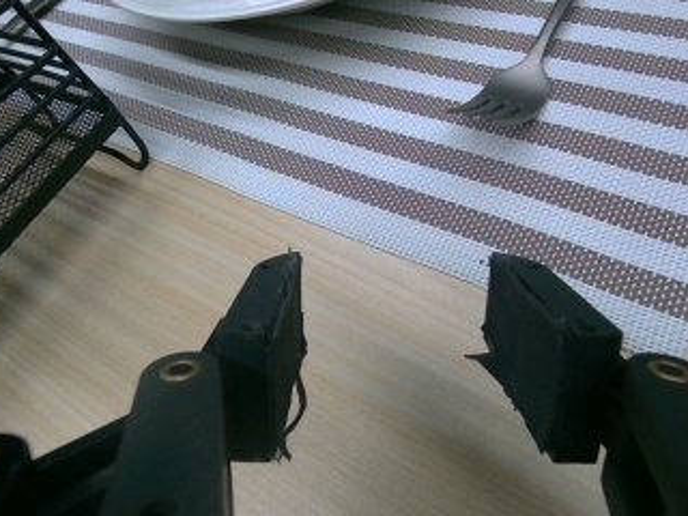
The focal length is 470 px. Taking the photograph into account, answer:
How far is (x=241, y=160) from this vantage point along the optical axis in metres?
0.19

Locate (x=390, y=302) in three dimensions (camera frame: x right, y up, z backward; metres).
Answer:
(0.015, -0.014, -0.146)

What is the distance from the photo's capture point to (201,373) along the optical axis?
66mm

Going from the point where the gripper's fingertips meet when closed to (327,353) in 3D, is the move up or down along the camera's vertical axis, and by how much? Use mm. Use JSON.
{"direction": "down", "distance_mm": 23}

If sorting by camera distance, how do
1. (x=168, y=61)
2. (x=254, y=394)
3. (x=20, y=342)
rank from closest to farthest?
(x=254, y=394) → (x=20, y=342) → (x=168, y=61)

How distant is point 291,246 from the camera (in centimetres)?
16.5

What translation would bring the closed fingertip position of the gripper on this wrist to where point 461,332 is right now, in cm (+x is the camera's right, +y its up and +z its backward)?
(2.3, -1.5, -2.5)

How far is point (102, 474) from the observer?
6.1cm

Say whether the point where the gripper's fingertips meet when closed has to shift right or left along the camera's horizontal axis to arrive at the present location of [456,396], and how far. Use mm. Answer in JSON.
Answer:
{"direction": "right", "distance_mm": 20}

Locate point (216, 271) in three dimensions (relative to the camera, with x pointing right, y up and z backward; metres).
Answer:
(-0.045, -0.005, -0.167)

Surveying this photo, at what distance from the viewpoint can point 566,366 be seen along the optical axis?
0.07 metres

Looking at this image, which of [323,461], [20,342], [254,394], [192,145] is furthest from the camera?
[192,145]

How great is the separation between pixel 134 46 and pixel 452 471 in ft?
0.85

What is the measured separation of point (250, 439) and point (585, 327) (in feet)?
0.18

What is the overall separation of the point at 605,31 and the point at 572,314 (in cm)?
16.5

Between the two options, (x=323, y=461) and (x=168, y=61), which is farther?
(x=168, y=61)

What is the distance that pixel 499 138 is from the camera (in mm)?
168

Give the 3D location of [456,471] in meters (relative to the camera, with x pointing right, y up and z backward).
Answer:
(0.029, -0.055, -0.119)

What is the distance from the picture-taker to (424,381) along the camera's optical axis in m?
0.13

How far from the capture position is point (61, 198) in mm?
205

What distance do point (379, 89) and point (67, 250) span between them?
0.467 ft

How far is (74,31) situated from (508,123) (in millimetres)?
258

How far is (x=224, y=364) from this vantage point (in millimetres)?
69

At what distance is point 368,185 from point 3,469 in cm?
13.7

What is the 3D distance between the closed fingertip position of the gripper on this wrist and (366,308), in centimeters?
3.6

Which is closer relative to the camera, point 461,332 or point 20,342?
point 461,332

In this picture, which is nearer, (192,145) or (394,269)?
(394,269)
